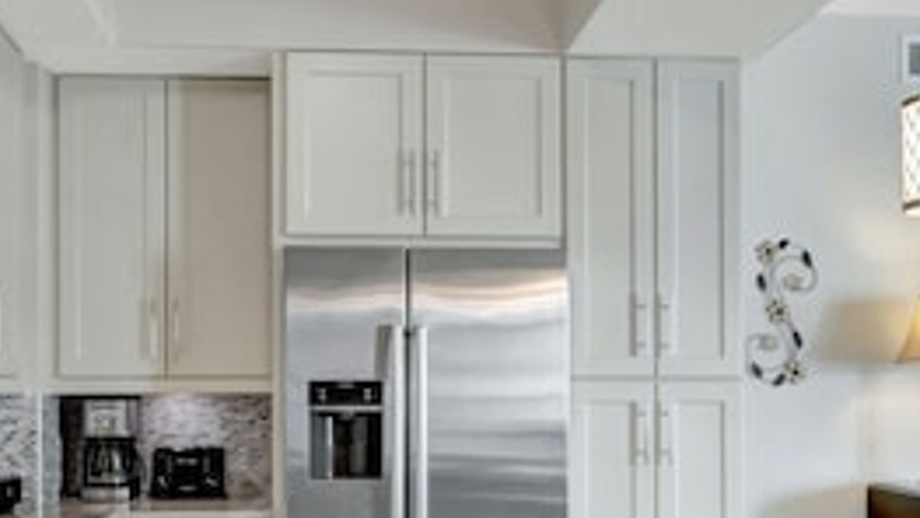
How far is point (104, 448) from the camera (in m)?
4.07
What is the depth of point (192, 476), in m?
4.03
